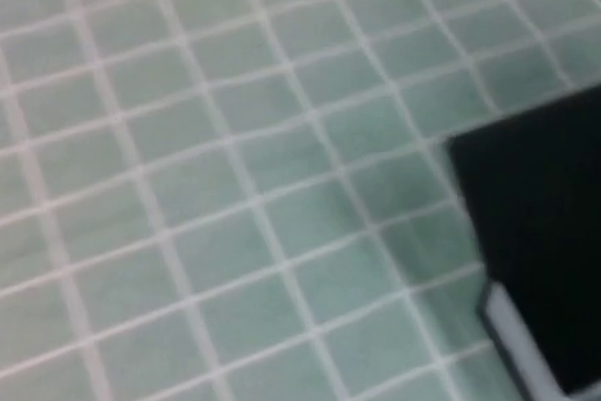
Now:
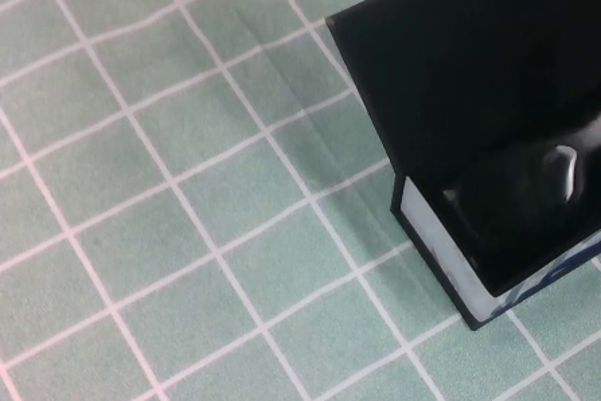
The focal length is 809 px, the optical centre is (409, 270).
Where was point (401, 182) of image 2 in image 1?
[488, 285]
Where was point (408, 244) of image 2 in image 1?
[488, 343]
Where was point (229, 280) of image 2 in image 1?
[321, 358]
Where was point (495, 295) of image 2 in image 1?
[567, 394]
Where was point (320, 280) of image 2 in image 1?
[403, 367]
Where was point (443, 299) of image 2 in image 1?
[515, 397]
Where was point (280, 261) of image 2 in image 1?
[369, 346]
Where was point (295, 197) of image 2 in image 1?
[390, 288]
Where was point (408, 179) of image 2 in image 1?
[495, 283]
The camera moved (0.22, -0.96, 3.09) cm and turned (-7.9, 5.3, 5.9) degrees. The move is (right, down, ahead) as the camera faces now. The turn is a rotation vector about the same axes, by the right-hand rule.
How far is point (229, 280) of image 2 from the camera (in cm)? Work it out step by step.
In image 1: (321, 358)
Lens distortion: small
With the camera's turn undone = (321, 358) rotated by (7.9, -5.3, -5.9) degrees = (249, 259)
Disparity in y = 259 - 280 = -21 px
Pixels from centre = 259 - 270 = -11 px
Depth = (focal length * move down - pixels from centre * move ahead) / disparity = (809 * (-0.96) - (-11) * 3.09) / (-21) = (-776.64 - (-33.99)) / (-21) = -742.65 / (-21) = 35.4 cm
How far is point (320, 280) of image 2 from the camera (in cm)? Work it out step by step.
In image 1: (403, 367)
Lens distortion: small
With the camera's turn undone = (403, 367) rotated by (7.9, -5.3, -5.9) degrees = (332, 259)
Disparity in y = 259 - 280 = -21 px
Pixels from centre = 259 - 270 = -11 px
Depth = (focal length * move down - pixels from centre * move ahead) / disparity = (809 * (-0.96) - (-11) * 3.09) / (-21) = (-776.64 - (-33.99)) / (-21) = -742.65 / (-21) = 35.4 cm
